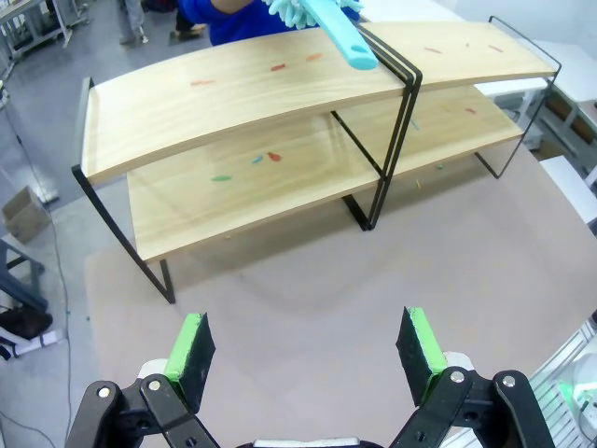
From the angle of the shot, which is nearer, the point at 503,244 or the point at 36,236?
the point at 503,244

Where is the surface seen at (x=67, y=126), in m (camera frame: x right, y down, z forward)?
(-1.683, -0.747, 1.984)

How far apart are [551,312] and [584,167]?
2.505 meters

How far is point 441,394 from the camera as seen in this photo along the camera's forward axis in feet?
0.269

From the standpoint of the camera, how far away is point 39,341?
4.016 feet

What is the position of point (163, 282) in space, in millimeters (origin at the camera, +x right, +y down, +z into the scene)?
(-257, 101, 604)

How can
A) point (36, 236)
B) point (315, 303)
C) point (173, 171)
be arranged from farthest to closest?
1. point (36, 236)
2. point (315, 303)
3. point (173, 171)

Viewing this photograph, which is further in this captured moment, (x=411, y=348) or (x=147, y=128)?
(x=147, y=128)

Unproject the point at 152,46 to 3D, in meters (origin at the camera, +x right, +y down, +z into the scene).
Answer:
(-1.329, -1.659, 2.565)

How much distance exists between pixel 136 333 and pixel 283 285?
0.287 meters

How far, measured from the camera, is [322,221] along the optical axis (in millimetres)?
684

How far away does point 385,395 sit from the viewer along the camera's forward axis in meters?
0.508

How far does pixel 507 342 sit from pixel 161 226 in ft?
2.153

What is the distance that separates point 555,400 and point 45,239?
226.3 centimetres

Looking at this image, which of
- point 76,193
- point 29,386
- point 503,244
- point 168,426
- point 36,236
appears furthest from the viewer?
point 76,193

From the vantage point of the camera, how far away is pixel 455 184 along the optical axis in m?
0.746

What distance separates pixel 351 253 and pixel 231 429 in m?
0.388

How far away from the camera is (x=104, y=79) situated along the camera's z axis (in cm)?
229.0

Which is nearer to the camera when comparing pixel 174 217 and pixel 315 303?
pixel 174 217

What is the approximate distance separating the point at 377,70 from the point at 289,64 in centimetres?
11.6

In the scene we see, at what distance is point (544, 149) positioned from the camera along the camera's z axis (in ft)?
6.972

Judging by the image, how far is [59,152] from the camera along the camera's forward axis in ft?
6.043

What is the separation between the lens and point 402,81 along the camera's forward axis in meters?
0.394
